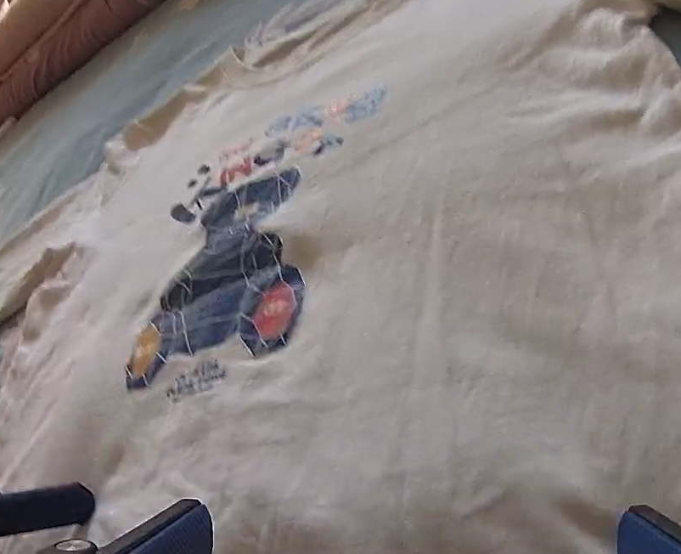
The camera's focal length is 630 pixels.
* **nearest to cam (the surface at (x=582, y=363)|the surface at (x=581, y=153)):** surface at (x=582, y=363)
* **distance from camera to the surface at (x=64, y=456) (cm):** 28.3
* **the surface at (x=222, y=511) or the surface at (x=392, y=231) farther away:** surface at (x=392, y=231)
* **est. distance the surface at (x=582, y=363) to the surface at (x=392, y=231) (cm):** 10.4
